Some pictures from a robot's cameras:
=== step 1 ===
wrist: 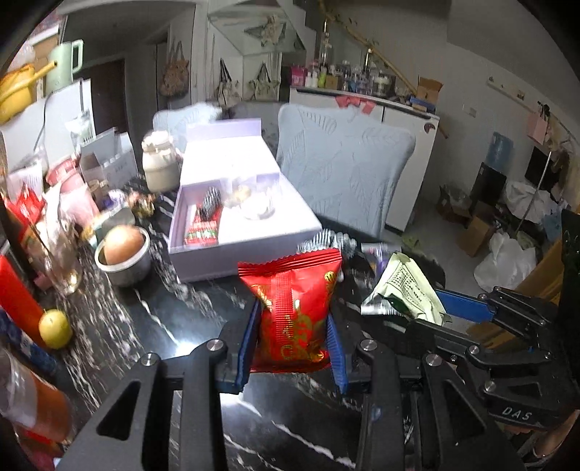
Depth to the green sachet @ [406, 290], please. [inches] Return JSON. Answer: {"estimate_in": 5.4}
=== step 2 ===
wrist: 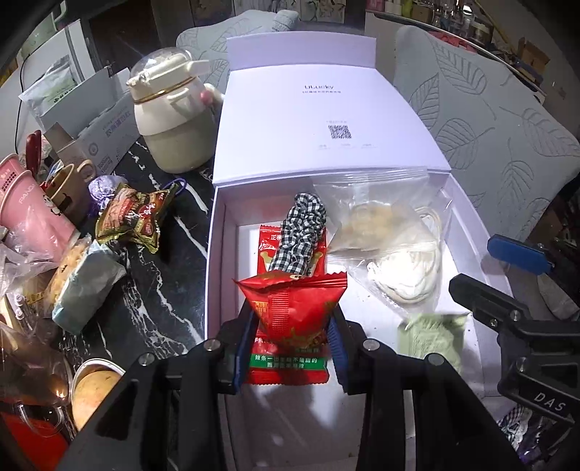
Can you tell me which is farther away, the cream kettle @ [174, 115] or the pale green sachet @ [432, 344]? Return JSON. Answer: {"estimate": "cream kettle"}
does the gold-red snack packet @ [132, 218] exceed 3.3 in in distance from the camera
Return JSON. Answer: {"estimate": true}
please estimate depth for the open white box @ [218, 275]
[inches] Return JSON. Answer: {"estimate_in": 5.6}
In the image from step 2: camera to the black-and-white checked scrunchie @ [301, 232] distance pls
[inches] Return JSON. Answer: {"estimate_in": 6.6}
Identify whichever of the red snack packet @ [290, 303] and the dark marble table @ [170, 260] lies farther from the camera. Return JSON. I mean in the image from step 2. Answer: {"estimate": "dark marble table"}
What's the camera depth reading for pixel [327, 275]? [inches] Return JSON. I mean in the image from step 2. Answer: {"estimate_in": 3.9}
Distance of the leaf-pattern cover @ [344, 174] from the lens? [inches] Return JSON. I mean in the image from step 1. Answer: {"estimate_in": 24.8}
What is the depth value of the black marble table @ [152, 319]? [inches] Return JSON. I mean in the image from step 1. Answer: {"estimate_in": 9.5}
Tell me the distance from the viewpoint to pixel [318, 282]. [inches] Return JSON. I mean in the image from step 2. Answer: {"estimate_in": 3.9}
